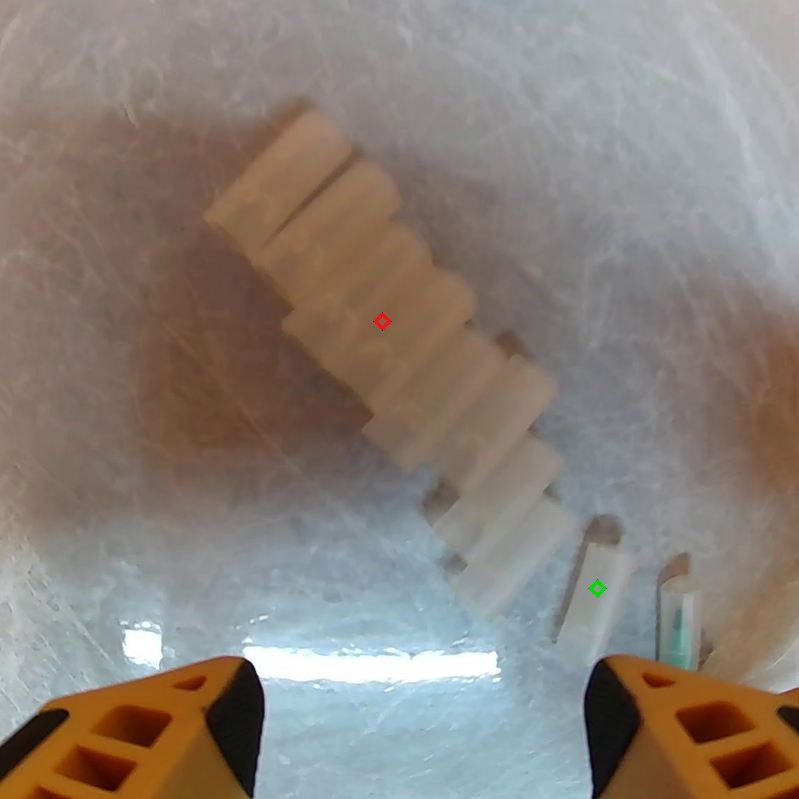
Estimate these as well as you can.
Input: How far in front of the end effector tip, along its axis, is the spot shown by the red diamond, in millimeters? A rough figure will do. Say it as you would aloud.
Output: Sixty-five millimetres.
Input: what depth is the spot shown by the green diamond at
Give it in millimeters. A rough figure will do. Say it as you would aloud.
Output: One hundred fifty-nine millimetres.
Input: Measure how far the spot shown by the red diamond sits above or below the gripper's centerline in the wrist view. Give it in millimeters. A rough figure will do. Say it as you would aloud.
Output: Up: thirty-eight millimetres.
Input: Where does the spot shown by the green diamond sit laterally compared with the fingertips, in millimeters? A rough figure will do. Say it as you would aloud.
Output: Right: sixty-four millimetres.
